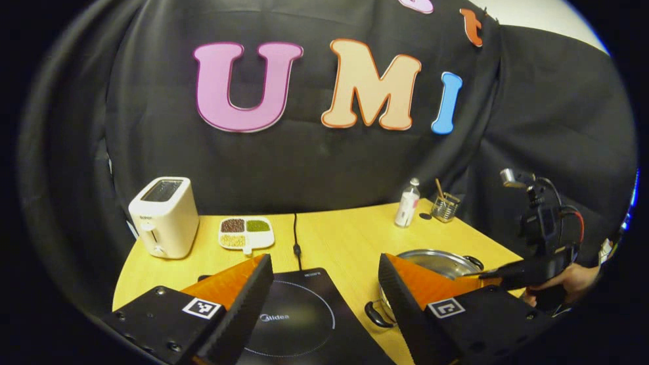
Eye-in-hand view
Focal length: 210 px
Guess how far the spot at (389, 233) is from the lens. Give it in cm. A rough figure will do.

63 centimetres

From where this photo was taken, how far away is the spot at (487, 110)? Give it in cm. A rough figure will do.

76 centimetres

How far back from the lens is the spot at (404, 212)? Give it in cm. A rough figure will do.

64 centimetres

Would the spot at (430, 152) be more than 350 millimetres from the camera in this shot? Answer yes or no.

yes

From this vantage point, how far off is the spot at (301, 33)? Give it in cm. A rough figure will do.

42 centimetres

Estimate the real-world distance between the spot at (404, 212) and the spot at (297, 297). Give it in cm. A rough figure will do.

45 centimetres

